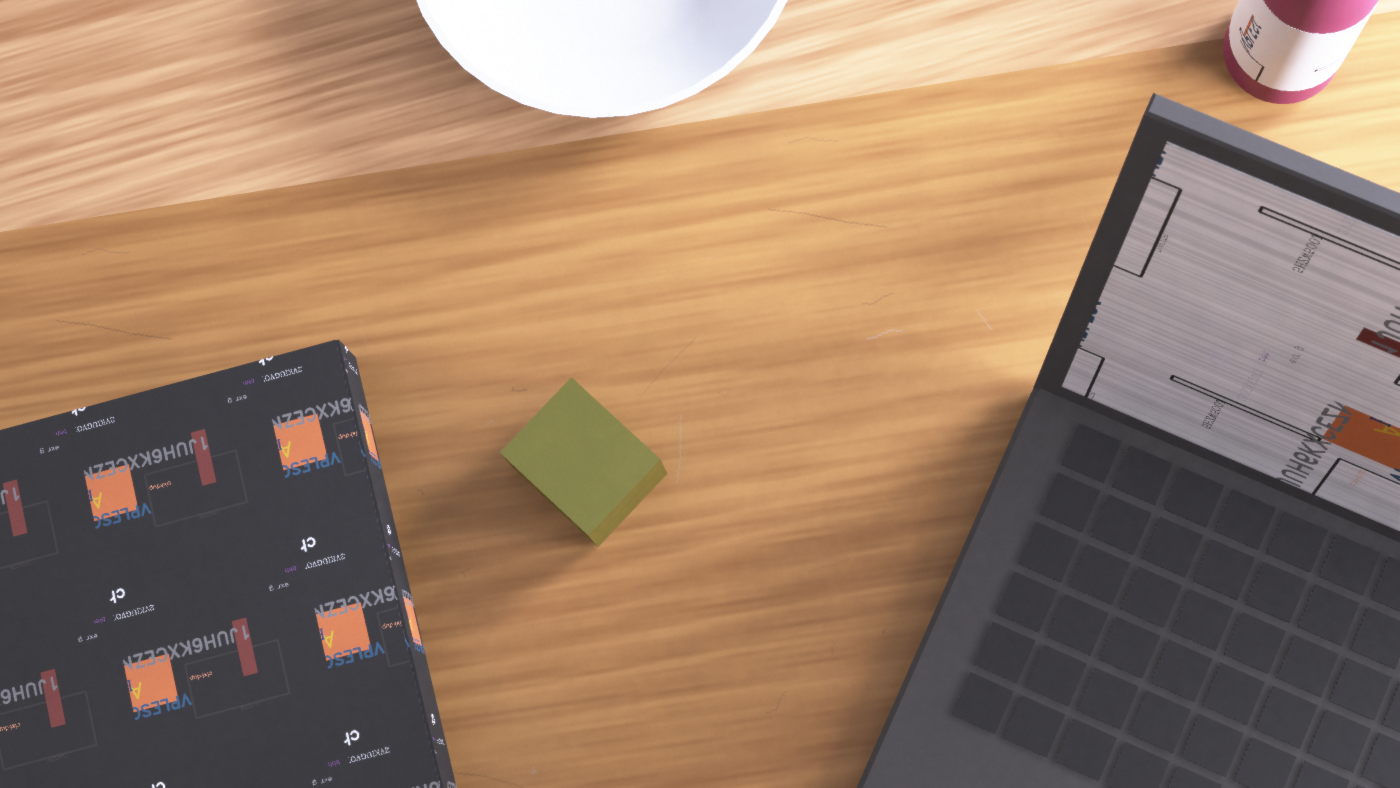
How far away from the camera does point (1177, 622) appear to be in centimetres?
80.6

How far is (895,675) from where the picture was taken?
82.2 cm

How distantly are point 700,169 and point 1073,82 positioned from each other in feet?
0.46

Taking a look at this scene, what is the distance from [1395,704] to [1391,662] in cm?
1.4

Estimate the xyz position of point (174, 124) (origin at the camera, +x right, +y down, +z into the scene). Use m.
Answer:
(-0.196, -0.101, 0.880)

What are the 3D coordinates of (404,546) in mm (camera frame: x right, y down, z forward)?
(-106, 55, 842)

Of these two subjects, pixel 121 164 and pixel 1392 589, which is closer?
pixel 1392 589

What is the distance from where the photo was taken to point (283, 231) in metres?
0.87

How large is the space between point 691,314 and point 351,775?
20.3cm

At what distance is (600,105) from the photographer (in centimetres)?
84.2

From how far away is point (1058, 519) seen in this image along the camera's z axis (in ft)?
2.68

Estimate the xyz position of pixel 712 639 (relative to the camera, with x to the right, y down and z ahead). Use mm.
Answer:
(4, 86, 828)

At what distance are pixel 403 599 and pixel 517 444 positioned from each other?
0.07m

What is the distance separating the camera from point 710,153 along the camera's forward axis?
34.01 inches

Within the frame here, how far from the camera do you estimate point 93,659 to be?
2.661 ft

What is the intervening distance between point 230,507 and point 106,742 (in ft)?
0.29

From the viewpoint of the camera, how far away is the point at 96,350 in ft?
2.84

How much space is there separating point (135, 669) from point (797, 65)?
0.32m

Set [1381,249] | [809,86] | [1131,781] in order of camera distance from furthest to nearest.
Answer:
[809,86], [1131,781], [1381,249]

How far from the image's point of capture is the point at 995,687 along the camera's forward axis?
31.73 inches

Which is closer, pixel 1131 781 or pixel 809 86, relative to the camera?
pixel 1131 781

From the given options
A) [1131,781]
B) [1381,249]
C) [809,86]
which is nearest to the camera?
[1381,249]

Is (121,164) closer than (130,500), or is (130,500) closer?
(130,500)
